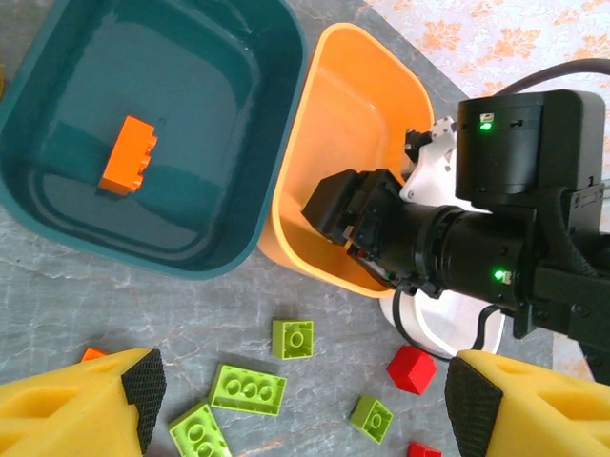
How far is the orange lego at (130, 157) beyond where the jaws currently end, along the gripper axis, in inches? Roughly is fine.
About 7 in
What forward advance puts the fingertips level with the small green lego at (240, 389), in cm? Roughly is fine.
About 15 cm
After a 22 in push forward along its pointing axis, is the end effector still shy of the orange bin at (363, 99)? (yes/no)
No
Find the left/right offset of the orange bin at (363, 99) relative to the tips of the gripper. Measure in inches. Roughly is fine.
Right 3 in
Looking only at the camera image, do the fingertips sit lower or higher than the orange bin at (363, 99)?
Lower
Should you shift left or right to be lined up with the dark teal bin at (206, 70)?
Left
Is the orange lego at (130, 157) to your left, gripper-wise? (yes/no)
Yes
